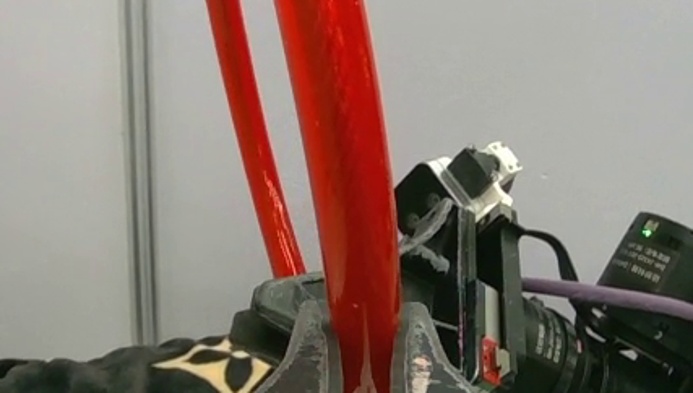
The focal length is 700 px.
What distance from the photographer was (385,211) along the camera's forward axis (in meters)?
0.114

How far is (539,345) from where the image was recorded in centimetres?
29.2

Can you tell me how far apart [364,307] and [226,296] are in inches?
34.04

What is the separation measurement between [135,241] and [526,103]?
56.0cm

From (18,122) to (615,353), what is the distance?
700 mm

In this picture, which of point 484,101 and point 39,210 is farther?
point 39,210

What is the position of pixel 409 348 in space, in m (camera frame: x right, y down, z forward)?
(0.010, 0.025, 0.114)

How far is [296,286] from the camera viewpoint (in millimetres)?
252

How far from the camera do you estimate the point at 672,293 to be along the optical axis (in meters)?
0.310

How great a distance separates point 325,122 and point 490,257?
0.688 ft

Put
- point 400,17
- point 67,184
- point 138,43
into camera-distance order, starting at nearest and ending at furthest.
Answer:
point 400,17
point 67,184
point 138,43

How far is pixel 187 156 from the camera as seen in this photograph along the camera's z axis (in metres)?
0.946

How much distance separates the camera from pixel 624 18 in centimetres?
71.2

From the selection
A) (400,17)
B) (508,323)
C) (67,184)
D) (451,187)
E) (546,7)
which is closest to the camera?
(508,323)

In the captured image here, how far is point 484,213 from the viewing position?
32.3 cm

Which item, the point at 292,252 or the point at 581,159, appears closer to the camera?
the point at 292,252

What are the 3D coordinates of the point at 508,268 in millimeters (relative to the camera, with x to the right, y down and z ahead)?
(69, 31, 295)

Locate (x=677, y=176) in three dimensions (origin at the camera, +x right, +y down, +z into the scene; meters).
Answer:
(0.345, -0.021, 0.714)

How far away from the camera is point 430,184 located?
1.183 feet

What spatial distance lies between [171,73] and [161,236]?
0.222m

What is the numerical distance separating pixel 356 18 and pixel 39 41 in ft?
2.624

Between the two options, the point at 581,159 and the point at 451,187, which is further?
the point at 581,159

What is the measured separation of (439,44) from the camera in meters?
0.792
